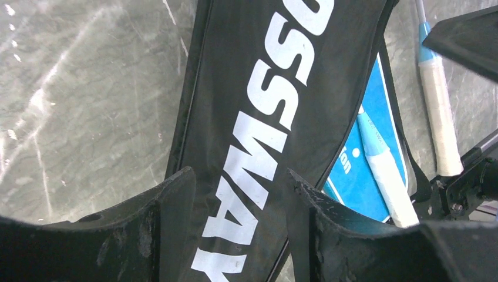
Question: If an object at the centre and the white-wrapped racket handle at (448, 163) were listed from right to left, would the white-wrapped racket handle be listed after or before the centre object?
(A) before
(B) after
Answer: (A) before

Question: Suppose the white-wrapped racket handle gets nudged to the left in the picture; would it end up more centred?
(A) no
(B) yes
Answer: (B) yes

